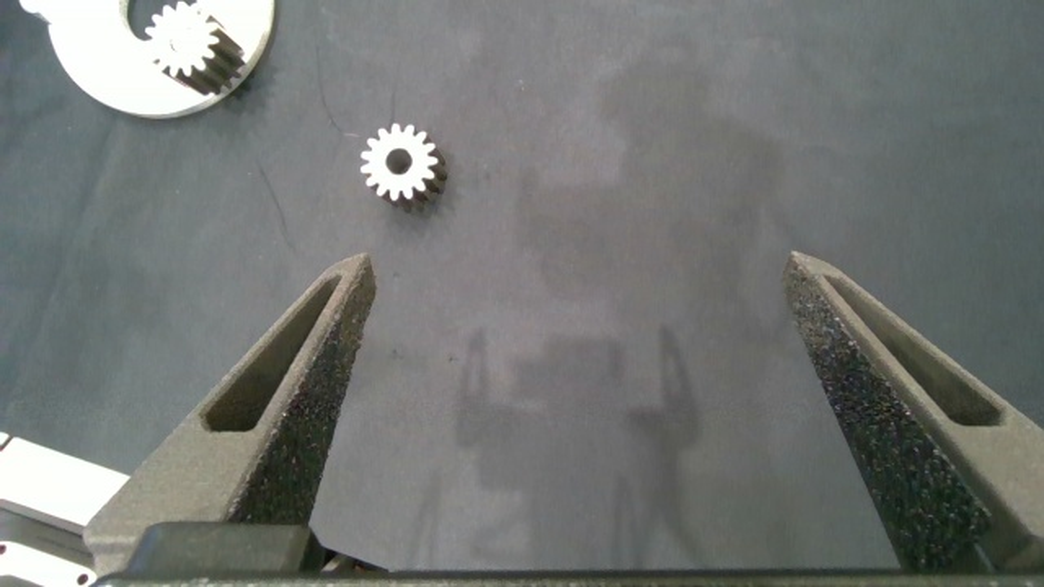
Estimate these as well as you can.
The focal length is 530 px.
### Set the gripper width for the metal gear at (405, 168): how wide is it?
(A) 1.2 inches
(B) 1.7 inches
(B)

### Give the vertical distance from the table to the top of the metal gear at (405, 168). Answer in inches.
1.0 inches

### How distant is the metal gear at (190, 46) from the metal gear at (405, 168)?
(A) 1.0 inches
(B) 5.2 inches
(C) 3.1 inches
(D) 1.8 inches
(B)

